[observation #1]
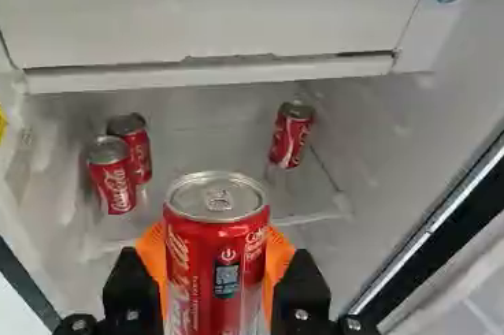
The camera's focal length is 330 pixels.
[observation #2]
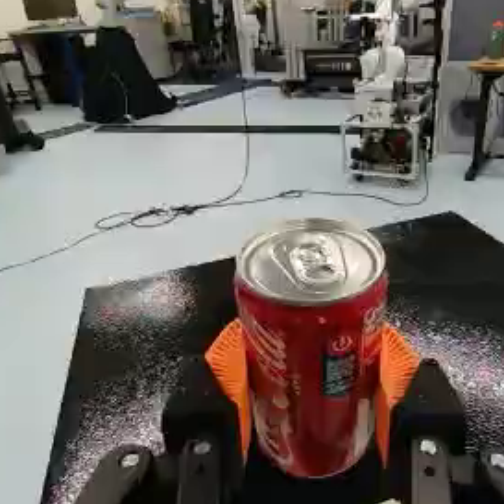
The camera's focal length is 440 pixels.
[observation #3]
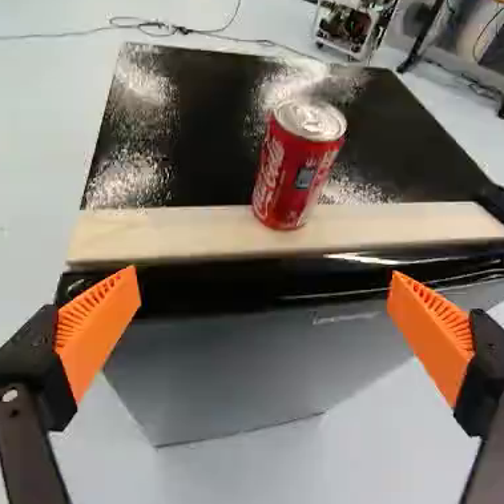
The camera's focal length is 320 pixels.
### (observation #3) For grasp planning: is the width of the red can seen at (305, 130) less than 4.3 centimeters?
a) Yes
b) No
b

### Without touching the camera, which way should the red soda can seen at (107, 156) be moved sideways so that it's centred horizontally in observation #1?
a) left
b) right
b

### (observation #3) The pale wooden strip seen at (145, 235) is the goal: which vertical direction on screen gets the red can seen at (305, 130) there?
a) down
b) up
a

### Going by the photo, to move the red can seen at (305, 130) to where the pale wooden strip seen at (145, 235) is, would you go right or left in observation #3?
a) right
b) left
b

